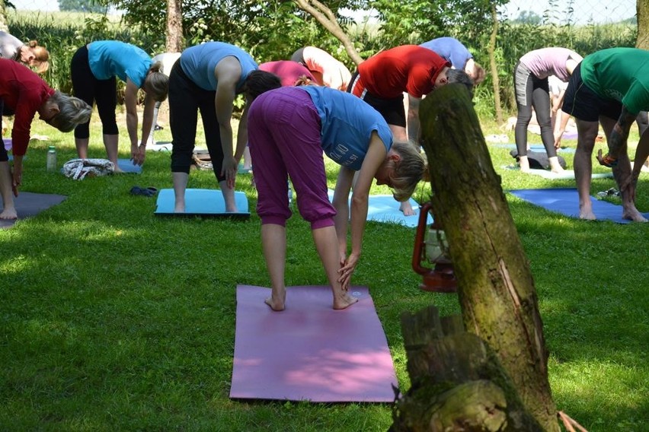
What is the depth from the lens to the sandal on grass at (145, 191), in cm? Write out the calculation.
Edges: (129, 190), (157, 192)
True size parallel to the image plane ≈ 23.9 cm
Size in the image = sqrt((157 - 129)^2 + (192 - 190)^2) = 28 px
Focal length ≈ 820 px
Distance = focal length * true size / size in the image = 820 * 23.9 / 28 = 699.9 cm
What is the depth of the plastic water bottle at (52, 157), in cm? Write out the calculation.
Edges: (51, 145), (51, 171)
True size parallel to the image plane ≈ 26.6 cm
Size in the image = 171 - 145 = 26 px
Distance = focal length * true size / size in the image = 820 * 26.6 / 26 = 838.9 cm
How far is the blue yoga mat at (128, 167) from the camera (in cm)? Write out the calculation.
Edges: (117, 165), (142, 166)
True size parallel to the image plane ≈ 25.6 cm
Size in the image = sqrt((142 - 117)^2 + (166 - 165)^2) = 25 px
Distance = focal length * true size / size in the image = 820 * 25.6 / 25 = 839.7 cm
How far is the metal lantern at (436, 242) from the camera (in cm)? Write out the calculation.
Edges: (427, 202), (450, 293)
True size parallel to the image plane ≈ 32.7 cm
Size in the image = sqrt((450 - 427)^2 + (293 - 202)^2) = 94 px
Distance = focal length * true size / size in the image = 820 * 32.7 / 94 = 285.3 cm
